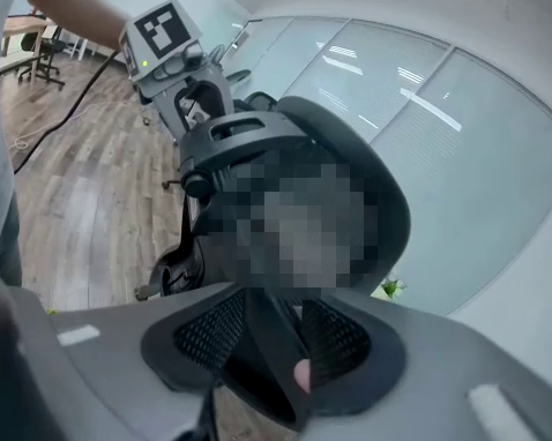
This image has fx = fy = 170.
Q: What distance is there between the point at (342, 103) and the point at (195, 55) (cm)? Answer in JSON.
A: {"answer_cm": 128.7}
Q: What's the depth of the point at (437, 251) in this frame (cm)? Answer in JSON.
A: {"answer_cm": 71.1}
Q: Guess how far the point at (159, 195) is from the lens. Give it in cm. Answer in JSON.
A: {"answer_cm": 125.9}
Q: What depth does the camera see the point at (172, 146) at (cm)? Answer in JSON.
A: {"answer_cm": 181.8}
Q: Can you tell how far the point at (135, 230) is from the camera (cm)? Answer in JSON.
A: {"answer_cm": 95.4}
Q: Need depth of the point at (337, 57) from the camera. Give it in cm. Answer in JSON.
A: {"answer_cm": 109.2}
